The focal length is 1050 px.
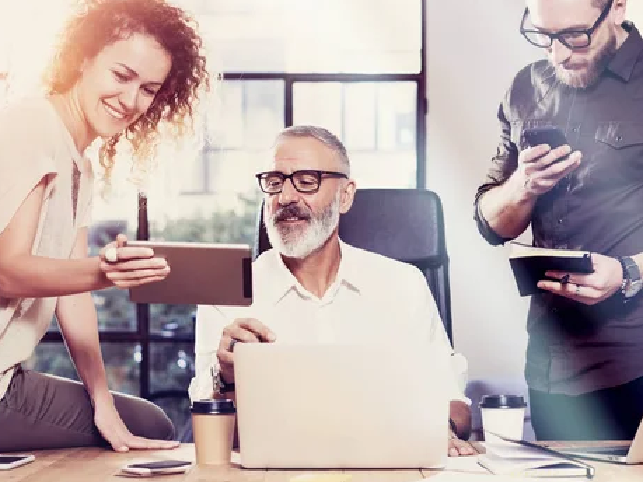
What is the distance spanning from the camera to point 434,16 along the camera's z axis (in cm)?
444

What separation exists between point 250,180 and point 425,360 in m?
3.08

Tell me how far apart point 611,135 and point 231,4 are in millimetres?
2545

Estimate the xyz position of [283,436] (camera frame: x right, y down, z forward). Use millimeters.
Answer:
(-61, 314, 1690)

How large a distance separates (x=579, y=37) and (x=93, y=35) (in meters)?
1.13

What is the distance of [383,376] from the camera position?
1.65 meters

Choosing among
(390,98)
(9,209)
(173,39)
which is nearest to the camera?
(9,209)

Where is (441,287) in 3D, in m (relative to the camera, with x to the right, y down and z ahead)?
(0.32, 0.13, 2.81)

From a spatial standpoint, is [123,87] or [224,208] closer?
[123,87]

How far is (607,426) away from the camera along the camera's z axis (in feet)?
8.09

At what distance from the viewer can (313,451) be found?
1.69 meters

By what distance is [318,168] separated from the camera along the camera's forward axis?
268cm

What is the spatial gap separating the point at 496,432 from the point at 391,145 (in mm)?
2748

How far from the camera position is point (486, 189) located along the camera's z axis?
276 cm

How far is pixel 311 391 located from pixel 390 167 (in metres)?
2.98

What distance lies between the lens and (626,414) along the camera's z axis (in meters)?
2.46

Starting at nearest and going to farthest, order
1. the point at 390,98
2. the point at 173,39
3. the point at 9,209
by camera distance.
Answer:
the point at 9,209
the point at 173,39
the point at 390,98

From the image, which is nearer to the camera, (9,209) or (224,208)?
(9,209)

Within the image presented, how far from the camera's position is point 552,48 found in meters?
2.52

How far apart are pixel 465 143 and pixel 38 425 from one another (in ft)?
8.85

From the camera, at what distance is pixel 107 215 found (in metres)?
4.73

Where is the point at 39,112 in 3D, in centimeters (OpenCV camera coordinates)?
(-58, -26, 216)

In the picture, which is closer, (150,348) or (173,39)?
(173,39)
